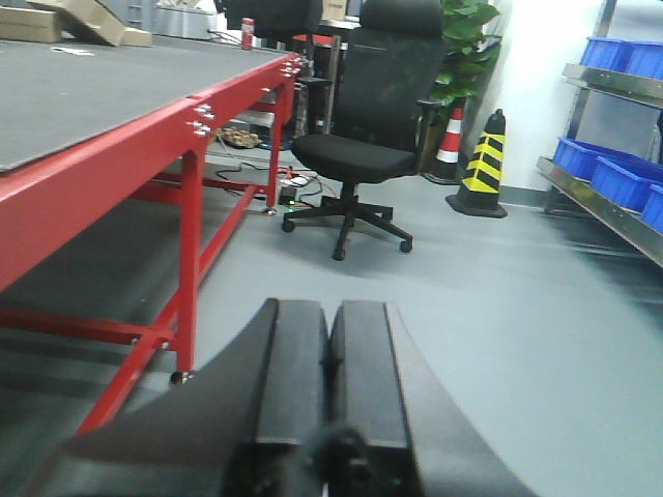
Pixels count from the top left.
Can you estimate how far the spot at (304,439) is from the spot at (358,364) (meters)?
0.02m
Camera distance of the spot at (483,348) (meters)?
1.71m
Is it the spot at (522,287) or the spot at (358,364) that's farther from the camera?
the spot at (522,287)
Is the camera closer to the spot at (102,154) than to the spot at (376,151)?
yep
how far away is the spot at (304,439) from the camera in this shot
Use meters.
0.08m
